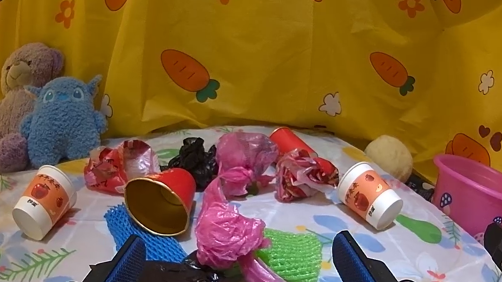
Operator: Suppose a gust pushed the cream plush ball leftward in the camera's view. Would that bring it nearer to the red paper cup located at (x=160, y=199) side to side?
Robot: yes
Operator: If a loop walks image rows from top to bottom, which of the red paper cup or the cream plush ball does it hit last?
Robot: the red paper cup
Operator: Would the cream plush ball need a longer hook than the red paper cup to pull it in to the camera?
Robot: yes
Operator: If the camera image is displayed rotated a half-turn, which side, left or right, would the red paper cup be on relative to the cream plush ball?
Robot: right
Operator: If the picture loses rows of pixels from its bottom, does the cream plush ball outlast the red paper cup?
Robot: yes
